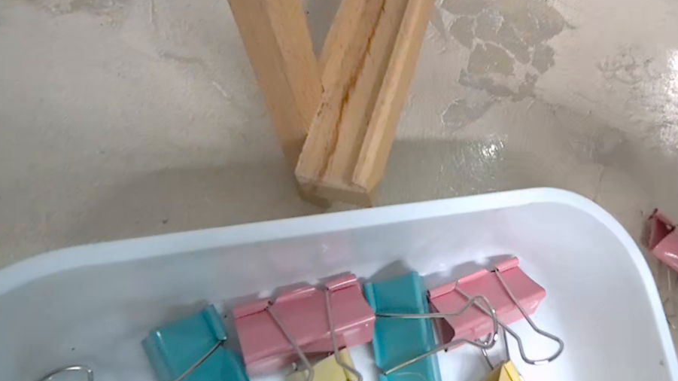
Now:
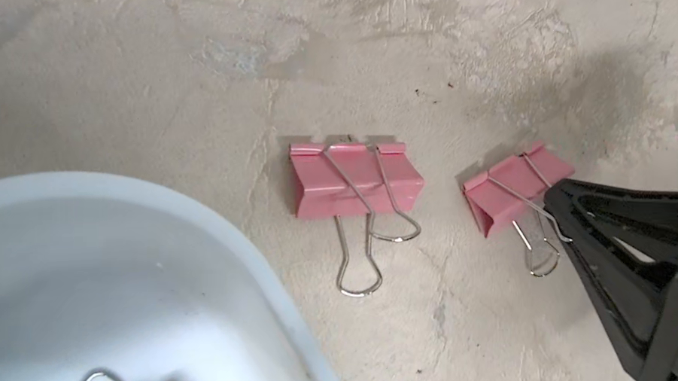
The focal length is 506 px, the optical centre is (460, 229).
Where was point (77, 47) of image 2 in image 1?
[508, 126]
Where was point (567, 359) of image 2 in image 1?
out of view
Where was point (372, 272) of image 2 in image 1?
hidden
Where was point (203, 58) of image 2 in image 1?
[566, 144]
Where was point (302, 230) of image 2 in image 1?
hidden
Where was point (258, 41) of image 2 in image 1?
[594, 139]
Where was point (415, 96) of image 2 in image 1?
out of view
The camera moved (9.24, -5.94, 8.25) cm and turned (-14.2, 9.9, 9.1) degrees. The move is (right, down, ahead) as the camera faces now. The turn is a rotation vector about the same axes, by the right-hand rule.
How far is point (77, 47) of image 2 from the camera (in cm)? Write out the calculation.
Same point in image 1: (508, 126)
Lens distortion: small, but non-square pixels can throw off triangulation
Depth ~ 16.6 cm
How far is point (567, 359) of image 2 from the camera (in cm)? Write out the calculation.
Same point in image 1: out of view, so can't triangulate
Depth ~ 26.4 cm
